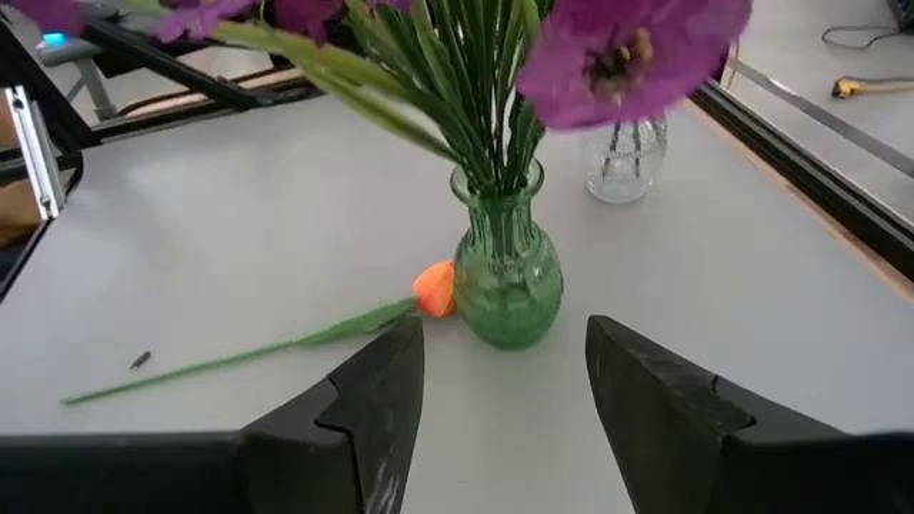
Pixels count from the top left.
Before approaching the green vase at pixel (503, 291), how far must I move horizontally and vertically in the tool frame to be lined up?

right 0.012 m, then down 0.063 m

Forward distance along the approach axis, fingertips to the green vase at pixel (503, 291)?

about 0.161 m

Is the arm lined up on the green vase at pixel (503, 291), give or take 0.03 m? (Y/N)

N

